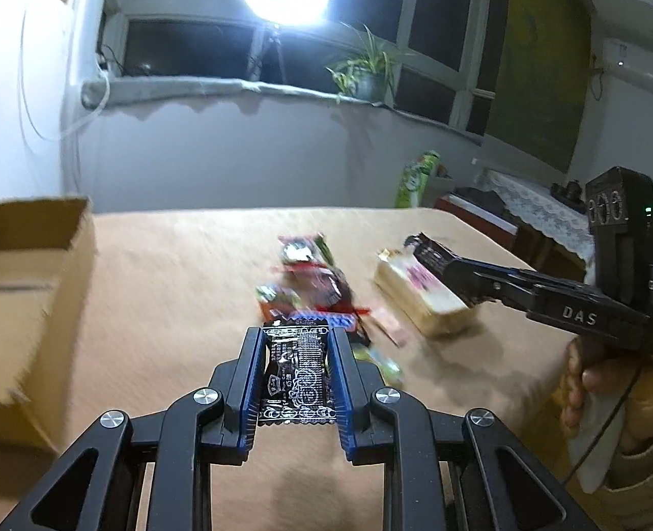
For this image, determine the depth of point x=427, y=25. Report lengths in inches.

around 62.8 in

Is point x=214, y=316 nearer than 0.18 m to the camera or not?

no

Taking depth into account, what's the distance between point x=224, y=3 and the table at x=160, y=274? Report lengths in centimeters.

around 152.6 cm

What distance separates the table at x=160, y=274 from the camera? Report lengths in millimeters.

around 287 mm

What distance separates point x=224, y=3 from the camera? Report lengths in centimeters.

around 106.3 cm

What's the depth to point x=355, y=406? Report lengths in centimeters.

around 8.1 cm

